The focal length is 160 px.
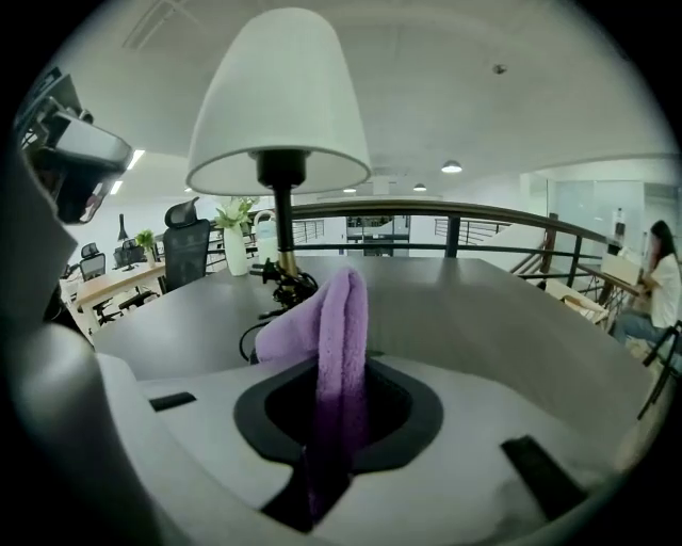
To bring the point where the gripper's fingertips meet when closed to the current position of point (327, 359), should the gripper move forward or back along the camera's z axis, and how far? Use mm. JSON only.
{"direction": "back", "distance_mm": 31}

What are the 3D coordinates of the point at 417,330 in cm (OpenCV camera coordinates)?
(11.8, 9.7, 23.1)

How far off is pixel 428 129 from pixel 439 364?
5.020 meters

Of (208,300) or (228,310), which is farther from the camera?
(208,300)

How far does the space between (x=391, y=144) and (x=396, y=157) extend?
2.638 ft

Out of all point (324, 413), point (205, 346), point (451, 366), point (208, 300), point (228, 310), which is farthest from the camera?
point (208, 300)

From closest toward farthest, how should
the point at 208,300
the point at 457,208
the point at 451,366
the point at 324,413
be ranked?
1. the point at 324,413
2. the point at 451,366
3. the point at 208,300
4. the point at 457,208

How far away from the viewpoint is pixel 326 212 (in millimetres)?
809

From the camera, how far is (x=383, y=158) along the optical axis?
481.8 centimetres

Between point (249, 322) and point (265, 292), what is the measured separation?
5.33 inches

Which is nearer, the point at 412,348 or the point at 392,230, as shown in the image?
the point at 412,348

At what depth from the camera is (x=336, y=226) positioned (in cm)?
763.2

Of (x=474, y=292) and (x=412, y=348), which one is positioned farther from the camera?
(x=474, y=292)

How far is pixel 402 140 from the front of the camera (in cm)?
366.0

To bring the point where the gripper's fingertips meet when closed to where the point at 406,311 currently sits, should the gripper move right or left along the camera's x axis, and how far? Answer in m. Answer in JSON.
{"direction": "right", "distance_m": 0.126}

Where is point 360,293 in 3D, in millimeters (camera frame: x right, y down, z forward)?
(11, 16, 101)

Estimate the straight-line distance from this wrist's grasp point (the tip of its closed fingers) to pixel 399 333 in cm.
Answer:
16.1

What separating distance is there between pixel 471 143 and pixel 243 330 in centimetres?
557.2

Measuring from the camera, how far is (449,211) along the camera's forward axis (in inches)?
27.63

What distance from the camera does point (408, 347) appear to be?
7.82 inches

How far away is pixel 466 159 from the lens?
336.4 cm

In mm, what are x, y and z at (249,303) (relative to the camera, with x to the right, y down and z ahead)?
(-213, 80, 333)

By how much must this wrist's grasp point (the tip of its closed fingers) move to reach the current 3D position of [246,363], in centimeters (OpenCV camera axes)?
(-11.9, 7.1, 6.7)

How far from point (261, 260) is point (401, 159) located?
20.085 feet

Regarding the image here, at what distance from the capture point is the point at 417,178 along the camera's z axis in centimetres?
560.8

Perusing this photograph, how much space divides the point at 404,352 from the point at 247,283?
469 millimetres

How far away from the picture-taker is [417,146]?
3842mm
